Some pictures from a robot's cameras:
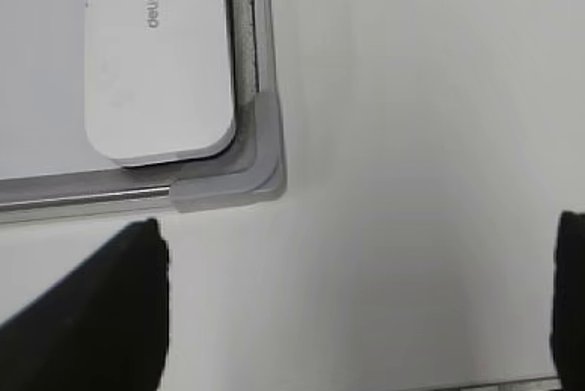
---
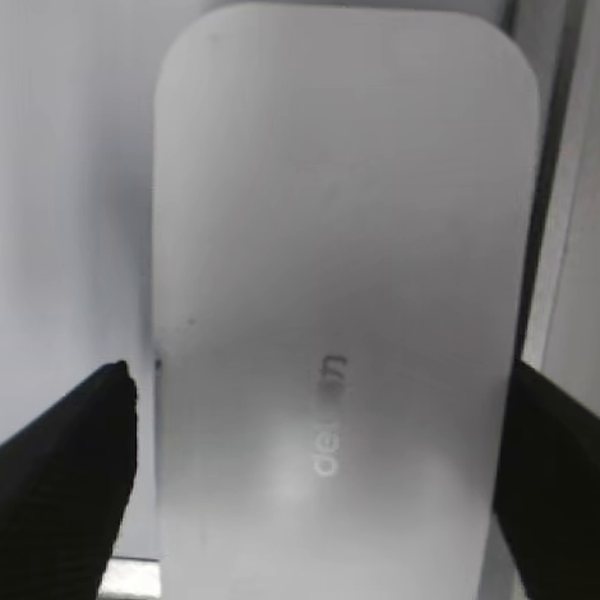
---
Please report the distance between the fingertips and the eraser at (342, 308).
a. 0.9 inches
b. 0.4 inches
a.
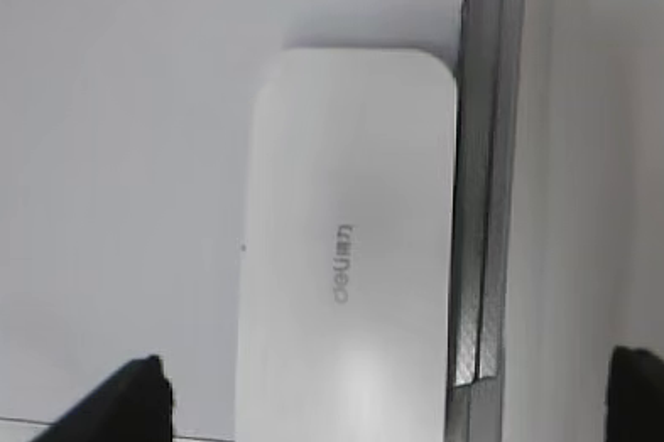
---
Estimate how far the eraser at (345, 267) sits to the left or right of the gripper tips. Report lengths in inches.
0.4 inches to the left.
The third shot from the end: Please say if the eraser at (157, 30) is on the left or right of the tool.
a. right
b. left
b.
